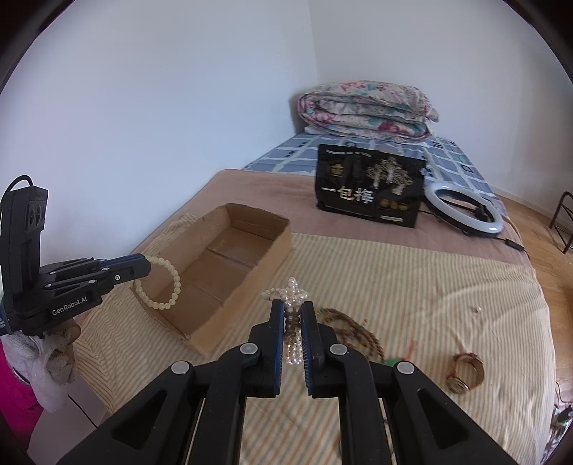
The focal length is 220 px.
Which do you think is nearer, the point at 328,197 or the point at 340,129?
the point at 328,197

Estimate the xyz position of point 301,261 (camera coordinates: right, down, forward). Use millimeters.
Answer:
(23, 22, 387)

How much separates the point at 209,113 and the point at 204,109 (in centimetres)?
2.6

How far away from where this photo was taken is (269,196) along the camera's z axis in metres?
0.574

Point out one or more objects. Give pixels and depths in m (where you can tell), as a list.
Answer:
- bracelet (160, 282)
- white ring light (465, 210)
- box (229, 272): 0.376 m
- striped cloth (411, 286): 0.314 m

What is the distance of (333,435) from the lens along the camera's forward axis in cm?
17.9

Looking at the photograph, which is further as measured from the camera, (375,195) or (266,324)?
(375,195)

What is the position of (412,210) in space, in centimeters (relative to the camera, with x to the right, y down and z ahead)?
(25.8, -7.8, 39.9)

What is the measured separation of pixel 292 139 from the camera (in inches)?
42.60

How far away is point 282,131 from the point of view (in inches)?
40.70

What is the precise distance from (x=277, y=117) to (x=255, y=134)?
21.7 centimetres

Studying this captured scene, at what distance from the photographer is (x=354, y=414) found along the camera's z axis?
4.7cm

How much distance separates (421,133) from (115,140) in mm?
1251

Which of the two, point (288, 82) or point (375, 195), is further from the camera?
point (288, 82)

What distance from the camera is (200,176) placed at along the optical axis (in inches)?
25.56

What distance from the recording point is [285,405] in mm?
213

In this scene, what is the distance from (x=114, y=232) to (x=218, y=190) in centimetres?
33.7

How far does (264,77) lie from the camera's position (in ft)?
2.522
